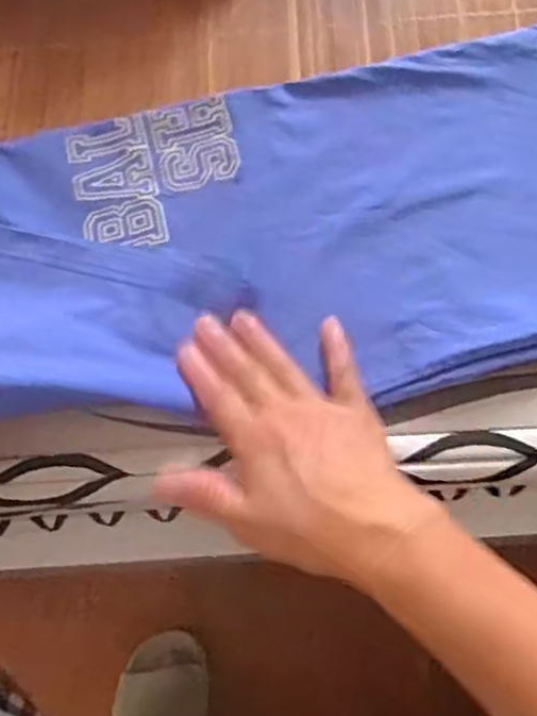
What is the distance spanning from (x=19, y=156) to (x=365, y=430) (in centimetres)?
29.0

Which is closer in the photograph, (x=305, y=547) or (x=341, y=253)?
(x=305, y=547)

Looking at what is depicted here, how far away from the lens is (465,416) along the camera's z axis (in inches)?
16.11

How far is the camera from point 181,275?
1.468ft

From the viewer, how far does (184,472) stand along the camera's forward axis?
0.375m

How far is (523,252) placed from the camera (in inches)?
17.11

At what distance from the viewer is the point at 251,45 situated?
1.642 ft

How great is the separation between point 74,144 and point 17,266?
0.093m

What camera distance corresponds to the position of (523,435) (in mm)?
400

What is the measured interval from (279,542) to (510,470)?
14.0cm

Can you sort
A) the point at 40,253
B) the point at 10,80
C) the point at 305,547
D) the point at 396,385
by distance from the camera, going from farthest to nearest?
the point at 10,80 → the point at 40,253 → the point at 396,385 → the point at 305,547

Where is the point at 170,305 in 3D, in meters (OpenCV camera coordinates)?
(-0.056, -0.032, 0.438)

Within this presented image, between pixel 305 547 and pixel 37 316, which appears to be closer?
pixel 305 547

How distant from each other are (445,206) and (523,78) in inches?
4.20

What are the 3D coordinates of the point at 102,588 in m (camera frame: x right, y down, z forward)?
(-0.183, 0.258, 0.852)

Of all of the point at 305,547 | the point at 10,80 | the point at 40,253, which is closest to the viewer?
the point at 305,547

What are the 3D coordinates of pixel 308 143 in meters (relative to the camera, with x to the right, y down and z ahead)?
(0.027, -0.139, 0.465)

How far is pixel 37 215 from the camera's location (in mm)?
470

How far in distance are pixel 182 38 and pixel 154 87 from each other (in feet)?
0.136

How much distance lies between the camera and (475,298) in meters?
0.424

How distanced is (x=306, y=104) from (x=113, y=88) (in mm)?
136

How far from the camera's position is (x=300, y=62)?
491 mm

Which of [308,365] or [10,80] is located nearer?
[308,365]
